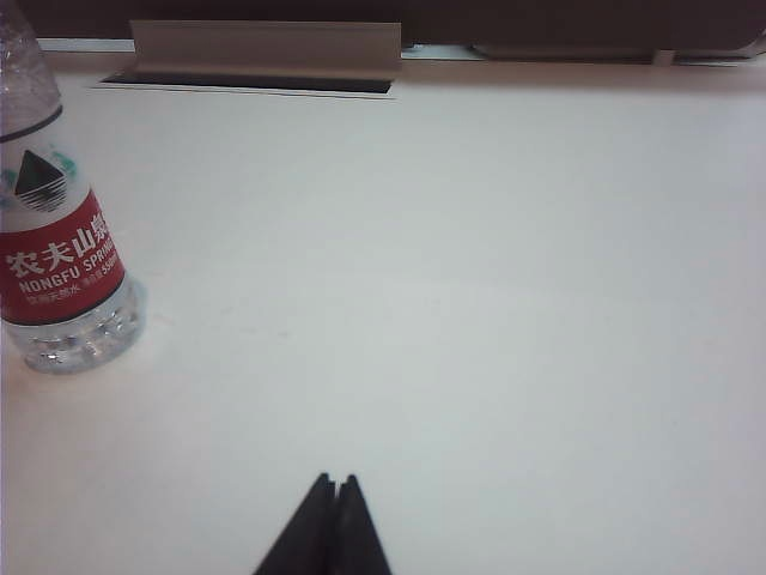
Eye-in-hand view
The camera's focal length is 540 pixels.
<question>Would a move to the left bring the gripper in line with the bottle seen at (55, 253)? True or false?</question>
<answer>true</answer>
<question>If the end effector travels 9.2 centimetres straight along where it's pointed, does it stop short of the bottle seen at (55, 253)? True or false?</question>
<answer>true</answer>
